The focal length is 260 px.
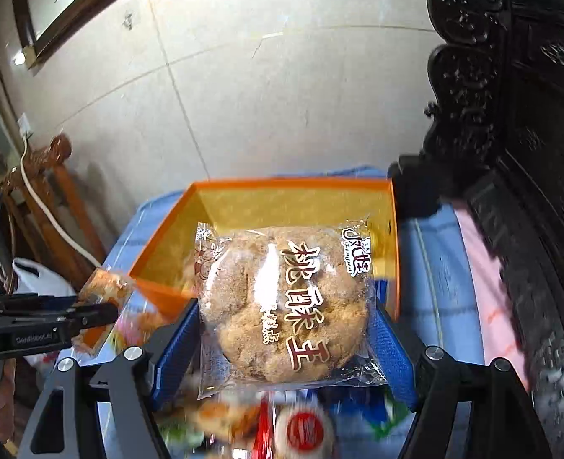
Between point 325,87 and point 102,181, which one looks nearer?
point 325,87

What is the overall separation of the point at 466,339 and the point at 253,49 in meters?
0.54

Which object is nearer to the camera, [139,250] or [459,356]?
[459,356]

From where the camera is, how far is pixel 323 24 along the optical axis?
301 millimetres

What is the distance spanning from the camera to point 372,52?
1.052 feet

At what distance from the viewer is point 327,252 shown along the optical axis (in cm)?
11.0

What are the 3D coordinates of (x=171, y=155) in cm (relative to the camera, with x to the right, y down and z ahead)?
(-24.6, -16.5, 52.2)

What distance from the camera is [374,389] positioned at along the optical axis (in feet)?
0.73

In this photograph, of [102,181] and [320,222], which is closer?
[320,222]

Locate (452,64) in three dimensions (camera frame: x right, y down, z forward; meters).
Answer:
(0.226, -0.221, 0.235)

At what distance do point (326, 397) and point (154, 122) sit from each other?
1.842ft

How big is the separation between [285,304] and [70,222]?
3.118 feet

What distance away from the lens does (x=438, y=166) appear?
350 mm

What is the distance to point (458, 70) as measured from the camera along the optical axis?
9.34 inches

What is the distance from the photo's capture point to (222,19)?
12.15 inches

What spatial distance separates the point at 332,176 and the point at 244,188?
0.18 meters

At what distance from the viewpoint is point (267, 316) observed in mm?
100
